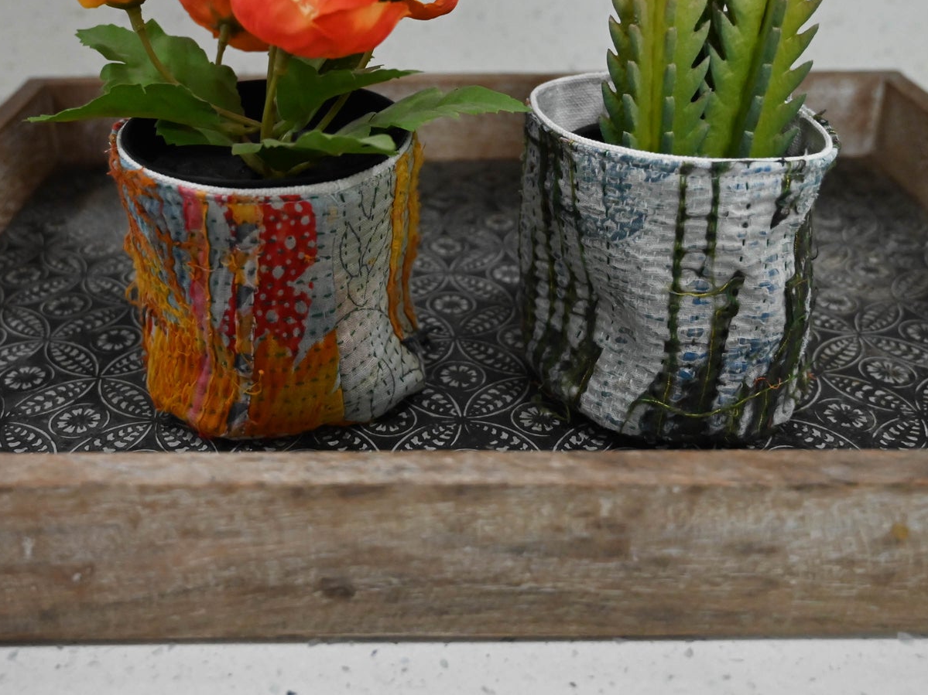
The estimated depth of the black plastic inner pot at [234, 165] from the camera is four hundred ninety-two millimetres.
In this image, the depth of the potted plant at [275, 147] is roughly four hundred seventy-one millimetres.
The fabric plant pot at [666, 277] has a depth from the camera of four hundred sixty-eight millimetres.
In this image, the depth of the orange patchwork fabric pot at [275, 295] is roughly four hundred sixty-nine millimetres.
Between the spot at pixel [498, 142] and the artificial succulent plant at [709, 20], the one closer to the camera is the artificial succulent plant at [709, 20].
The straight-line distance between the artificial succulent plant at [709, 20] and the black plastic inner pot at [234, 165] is one hundred seventy-six millimetres.
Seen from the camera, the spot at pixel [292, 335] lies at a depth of four hundred seventy-seven millimetres.
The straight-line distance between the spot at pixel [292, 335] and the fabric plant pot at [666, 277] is one hundred twenty-seven millimetres.
